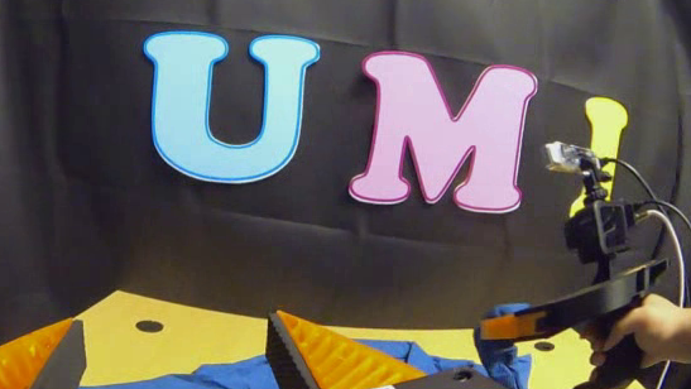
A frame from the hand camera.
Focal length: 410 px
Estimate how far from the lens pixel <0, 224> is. approx. 63 cm
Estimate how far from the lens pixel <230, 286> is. approx. 82 cm
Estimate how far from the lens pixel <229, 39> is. approx. 68 cm
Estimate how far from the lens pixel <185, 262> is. approx. 80 cm
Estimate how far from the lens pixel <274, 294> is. approx. 83 cm
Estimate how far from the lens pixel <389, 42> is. approx. 72 cm
